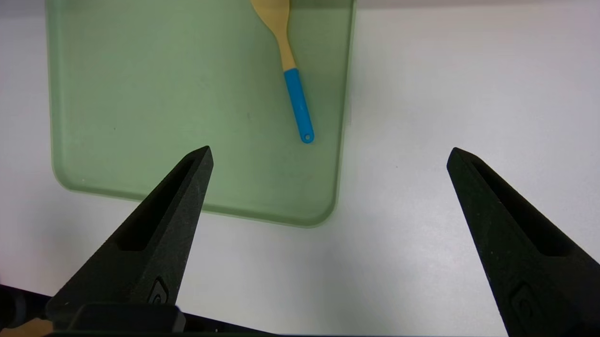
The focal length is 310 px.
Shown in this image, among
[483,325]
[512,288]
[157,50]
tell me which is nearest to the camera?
[512,288]

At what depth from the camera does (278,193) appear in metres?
0.347

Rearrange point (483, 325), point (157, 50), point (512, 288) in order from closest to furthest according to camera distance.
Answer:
point (512, 288)
point (483, 325)
point (157, 50)

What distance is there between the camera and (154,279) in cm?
7.0

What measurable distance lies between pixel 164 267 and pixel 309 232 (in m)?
0.276

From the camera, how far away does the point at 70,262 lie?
43.7 centimetres

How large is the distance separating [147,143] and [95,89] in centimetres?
10.1

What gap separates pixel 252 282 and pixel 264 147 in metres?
0.163

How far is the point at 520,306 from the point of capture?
0.244ft

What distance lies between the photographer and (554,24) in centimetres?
27.0

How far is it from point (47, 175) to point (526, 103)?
584 mm

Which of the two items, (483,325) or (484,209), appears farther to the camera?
(483,325)

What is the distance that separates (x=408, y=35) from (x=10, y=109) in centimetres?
53.0

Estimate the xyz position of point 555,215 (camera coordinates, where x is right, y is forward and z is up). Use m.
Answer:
(0.239, 0.283, -0.044)

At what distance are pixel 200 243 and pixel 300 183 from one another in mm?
149

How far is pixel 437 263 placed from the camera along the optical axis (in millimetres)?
314

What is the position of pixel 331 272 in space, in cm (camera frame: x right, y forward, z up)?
(3.5, 34.3, -11.6)

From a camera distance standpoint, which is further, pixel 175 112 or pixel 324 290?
pixel 175 112

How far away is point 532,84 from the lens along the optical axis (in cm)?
27.9

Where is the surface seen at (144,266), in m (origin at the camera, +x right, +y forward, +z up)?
(-0.033, 0.066, -0.021)

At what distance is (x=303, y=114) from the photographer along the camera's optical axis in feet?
1.027

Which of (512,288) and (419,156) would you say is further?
(419,156)

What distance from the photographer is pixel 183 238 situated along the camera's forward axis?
0.294ft
